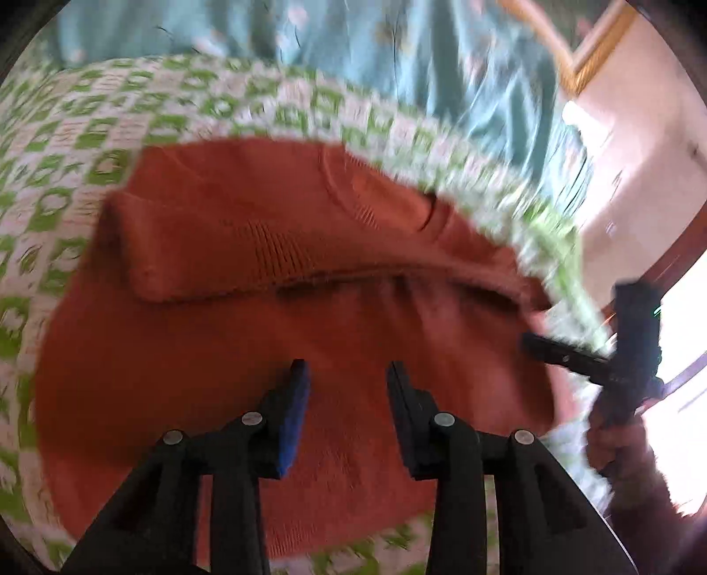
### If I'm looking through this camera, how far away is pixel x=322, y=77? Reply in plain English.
Measured from the camera, pixel x=322, y=77 is 272 mm away.

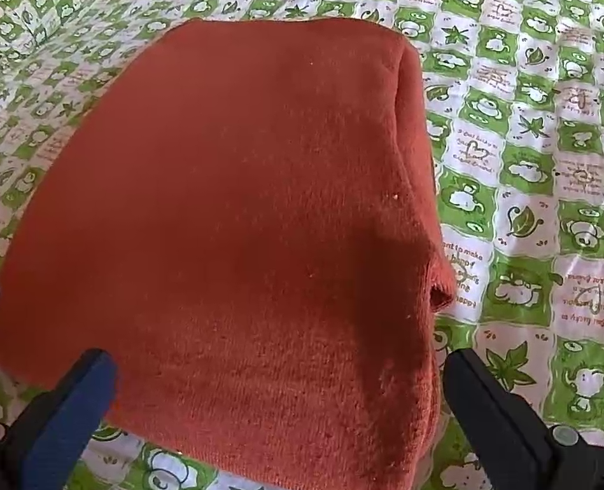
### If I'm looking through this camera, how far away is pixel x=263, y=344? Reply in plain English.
Measured from the camera, pixel x=263, y=344 is 146 mm away.

